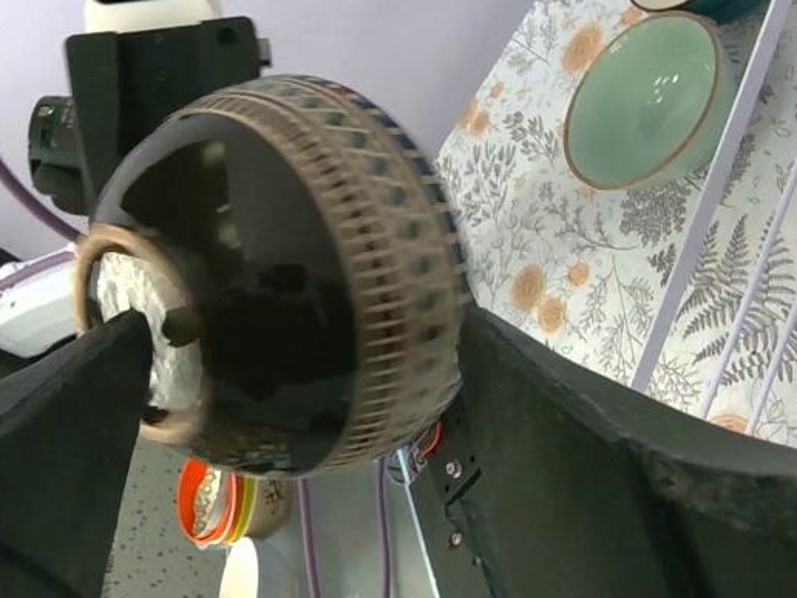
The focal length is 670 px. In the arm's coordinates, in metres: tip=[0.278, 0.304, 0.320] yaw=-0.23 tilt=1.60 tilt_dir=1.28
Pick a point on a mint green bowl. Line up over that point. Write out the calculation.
Mint green bowl: at (654, 96)
Where the gripper would land: (303, 316)
Offset right in the picture ≈ -0.025 m, ignoring height (the point only appears right of the landing spot because of the viewpoint)
Offset up in the picture ≈ 0.298 m
Picture right, in the arm's axes = (cos(yaw), sin(yaw)) = (cos(-0.23), sin(-0.23)) = (0.974, -0.228)
Picture up, in the arm's axes = (-sin(yaw), cos(yaw)) = (0.228, 0.974)
Move = offset right · picture right + offset up · picture up = -0.025 · (0.974, -0.228) + 0.298 · (0.228, 0.974) = (0.044, 0.296) m
New position = tip + move = (0.278, 0.304) + (0.044, 0.296) = (0.322, 0.600) m
Distance to move = √(0.044² + 0.296²) = 0.299 m
Lined up before the move (within 0.02 m)? 0.299 ≥ 0.02, so no
